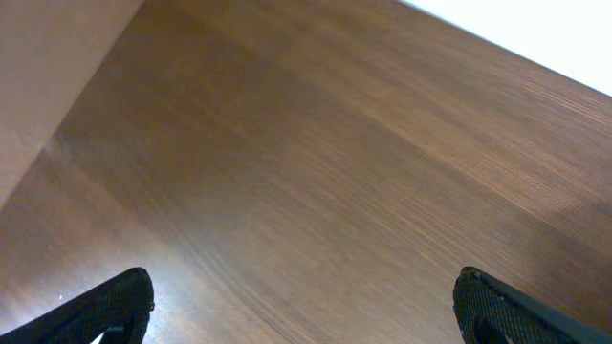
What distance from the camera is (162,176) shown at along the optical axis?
420 millimetres

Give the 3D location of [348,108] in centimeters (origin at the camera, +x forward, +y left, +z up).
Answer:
(38.3, -5.1, 7.9)

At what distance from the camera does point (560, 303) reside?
1.009 feet

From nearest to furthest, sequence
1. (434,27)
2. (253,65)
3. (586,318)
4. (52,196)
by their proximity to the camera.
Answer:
(586,318), (434,27), (253,65), (52,196)

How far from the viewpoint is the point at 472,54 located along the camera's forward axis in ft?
1.191

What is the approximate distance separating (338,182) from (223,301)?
0.202 meters

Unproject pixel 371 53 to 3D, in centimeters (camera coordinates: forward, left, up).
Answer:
(38.8, -8.0, 15.0)

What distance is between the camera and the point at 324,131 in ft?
1.260

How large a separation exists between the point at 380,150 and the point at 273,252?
6.92 inches

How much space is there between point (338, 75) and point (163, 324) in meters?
0.383

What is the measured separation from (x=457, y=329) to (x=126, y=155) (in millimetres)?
468

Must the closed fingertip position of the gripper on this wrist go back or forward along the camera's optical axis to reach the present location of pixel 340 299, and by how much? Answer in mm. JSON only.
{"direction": "forward", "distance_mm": 254}

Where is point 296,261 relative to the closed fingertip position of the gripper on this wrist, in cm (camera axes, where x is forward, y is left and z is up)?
(27.1, 1.1, -7.1)

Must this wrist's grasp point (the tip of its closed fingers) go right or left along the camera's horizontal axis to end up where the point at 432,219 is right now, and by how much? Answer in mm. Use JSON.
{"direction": "right", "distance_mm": 140}

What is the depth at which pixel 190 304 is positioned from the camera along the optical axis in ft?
1.260

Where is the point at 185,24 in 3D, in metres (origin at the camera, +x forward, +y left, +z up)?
(0.453, 0.180, 0.219)

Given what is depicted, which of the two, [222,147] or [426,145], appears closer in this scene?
[426,145]

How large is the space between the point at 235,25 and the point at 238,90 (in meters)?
0.099

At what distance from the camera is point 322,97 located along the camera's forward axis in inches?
15.42

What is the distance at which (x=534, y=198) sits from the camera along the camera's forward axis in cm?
32.7

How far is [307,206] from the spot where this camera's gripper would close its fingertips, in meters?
0.278

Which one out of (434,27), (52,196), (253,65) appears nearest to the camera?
(434,27)

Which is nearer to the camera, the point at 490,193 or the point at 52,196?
the point at 490,193

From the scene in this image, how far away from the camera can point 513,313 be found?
7.0cm

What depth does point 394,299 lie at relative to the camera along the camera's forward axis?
339 millimetres

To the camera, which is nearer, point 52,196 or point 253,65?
point 253,65

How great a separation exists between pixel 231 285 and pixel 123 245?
0.165 meters
